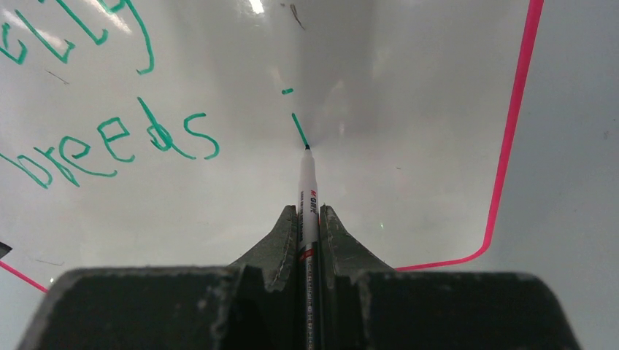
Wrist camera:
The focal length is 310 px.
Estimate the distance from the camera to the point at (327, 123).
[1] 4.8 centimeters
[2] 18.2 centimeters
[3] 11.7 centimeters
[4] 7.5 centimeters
2

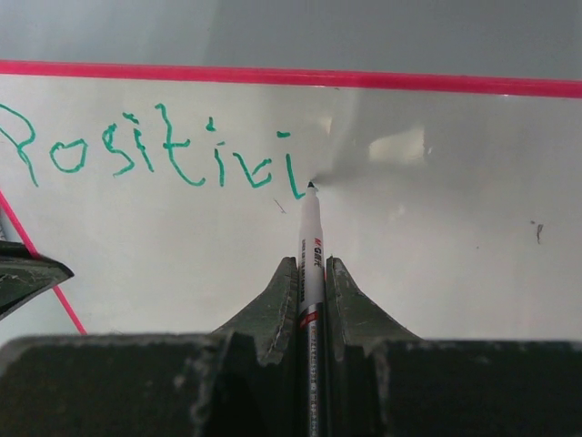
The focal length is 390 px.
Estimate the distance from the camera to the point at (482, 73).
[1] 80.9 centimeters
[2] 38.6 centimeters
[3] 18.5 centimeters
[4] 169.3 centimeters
2

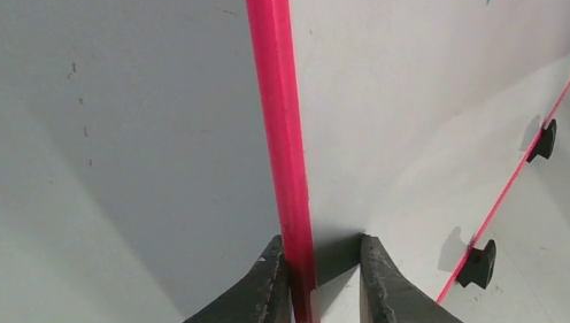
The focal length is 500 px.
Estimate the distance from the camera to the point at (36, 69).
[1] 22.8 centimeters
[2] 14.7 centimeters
1

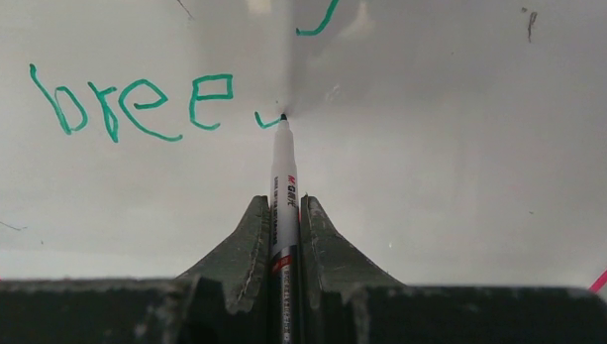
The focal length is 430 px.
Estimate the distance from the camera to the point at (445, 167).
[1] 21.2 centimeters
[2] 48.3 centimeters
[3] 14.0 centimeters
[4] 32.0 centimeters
1

